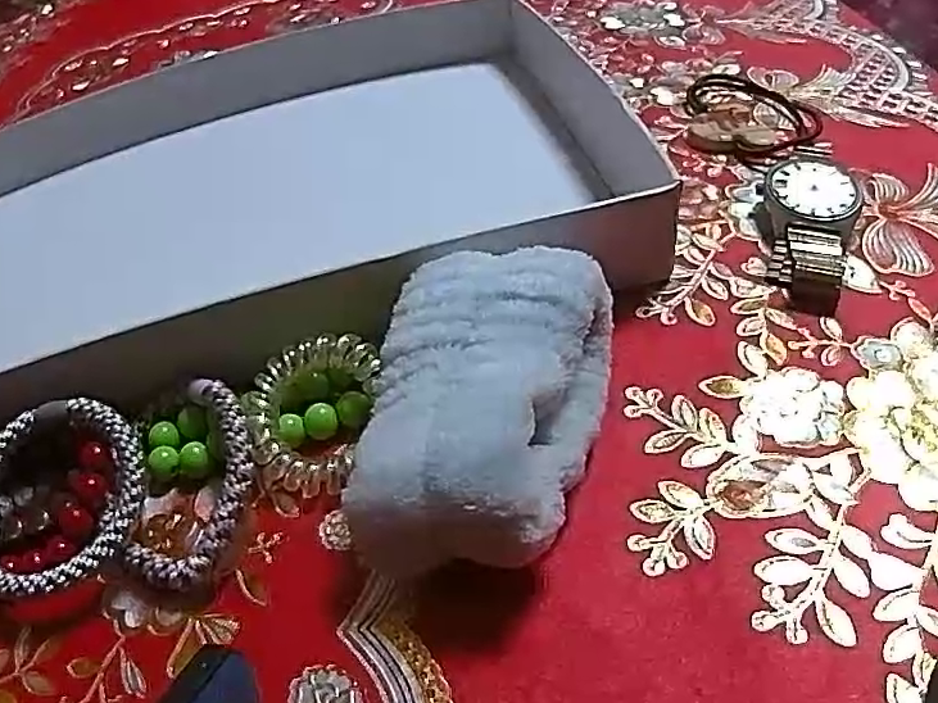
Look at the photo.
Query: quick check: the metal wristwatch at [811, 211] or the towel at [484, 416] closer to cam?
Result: the towel
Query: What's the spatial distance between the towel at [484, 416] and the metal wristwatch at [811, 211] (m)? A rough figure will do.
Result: 0.15 meters
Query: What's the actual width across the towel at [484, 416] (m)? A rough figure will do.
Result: 0.05 meters
